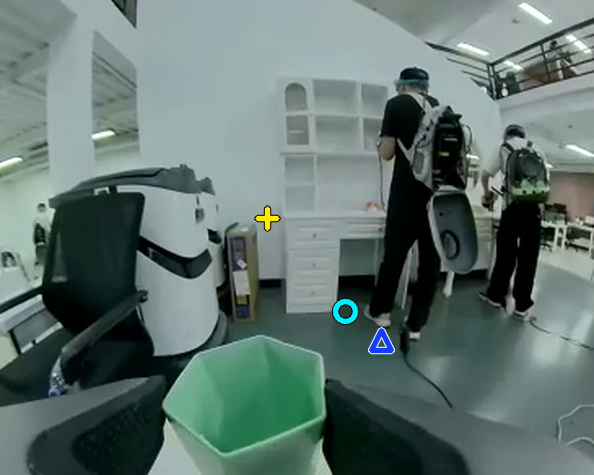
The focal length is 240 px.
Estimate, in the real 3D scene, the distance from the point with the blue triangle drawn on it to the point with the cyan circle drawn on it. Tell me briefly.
Looks like 0.43 meters.
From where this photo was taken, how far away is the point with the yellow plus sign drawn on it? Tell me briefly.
2.21 meters from the camera.
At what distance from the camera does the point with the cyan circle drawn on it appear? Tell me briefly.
About 1.93 meters from the camera.
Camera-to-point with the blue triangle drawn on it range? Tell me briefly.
Close to 1.54 meters.
